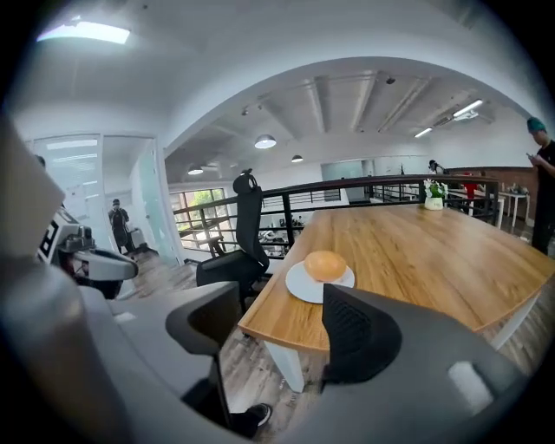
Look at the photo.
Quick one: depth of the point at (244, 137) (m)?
4.825 meters

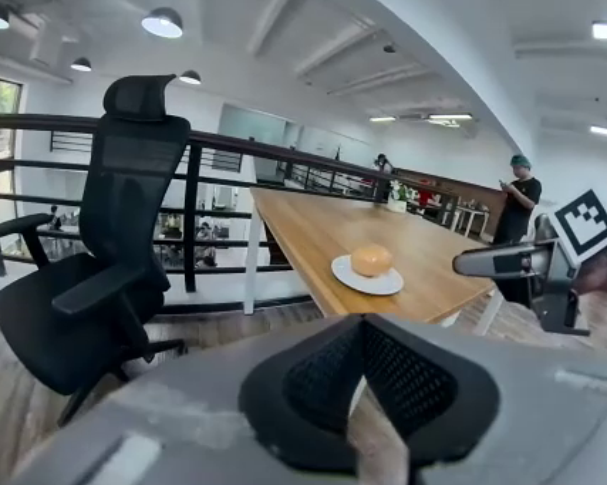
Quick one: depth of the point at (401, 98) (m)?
4.613 meters

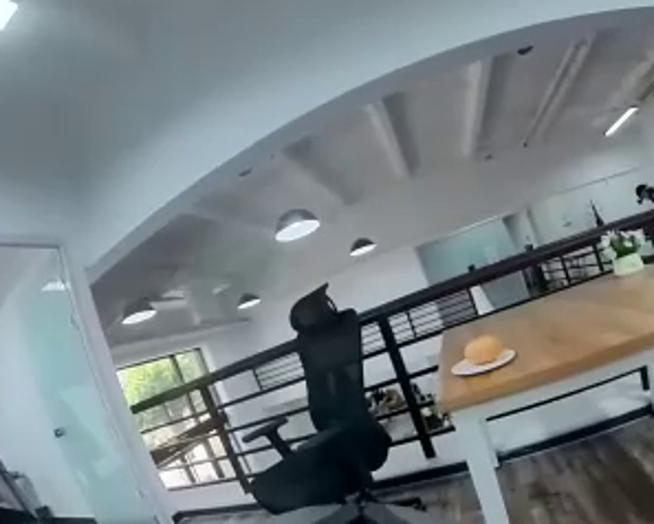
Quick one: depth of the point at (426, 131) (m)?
5.747 meters

